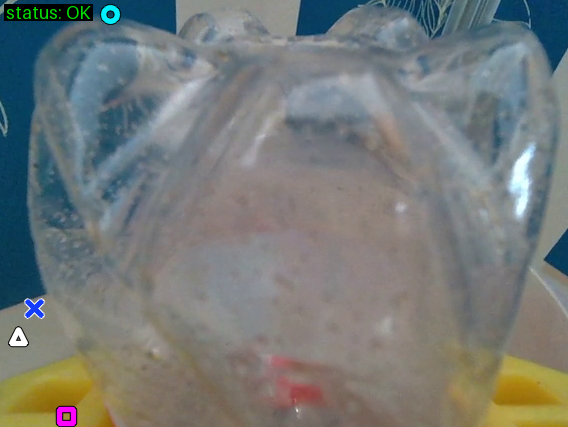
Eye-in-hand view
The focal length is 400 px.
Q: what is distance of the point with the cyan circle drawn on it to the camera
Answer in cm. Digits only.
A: 27.8
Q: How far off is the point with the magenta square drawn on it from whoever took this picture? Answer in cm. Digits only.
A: 6.1
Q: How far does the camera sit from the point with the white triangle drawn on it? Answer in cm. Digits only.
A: 40.1
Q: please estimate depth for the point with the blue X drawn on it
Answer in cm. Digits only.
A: 39.3
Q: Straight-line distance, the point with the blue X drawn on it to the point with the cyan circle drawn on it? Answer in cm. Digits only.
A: 29.2
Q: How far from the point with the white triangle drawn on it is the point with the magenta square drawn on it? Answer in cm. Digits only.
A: 42.6
